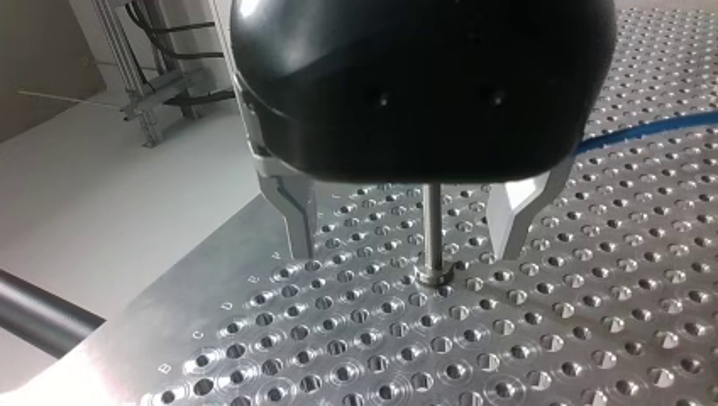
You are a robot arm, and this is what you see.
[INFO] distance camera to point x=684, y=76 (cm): 40.0
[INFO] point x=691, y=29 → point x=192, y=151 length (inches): 65.3
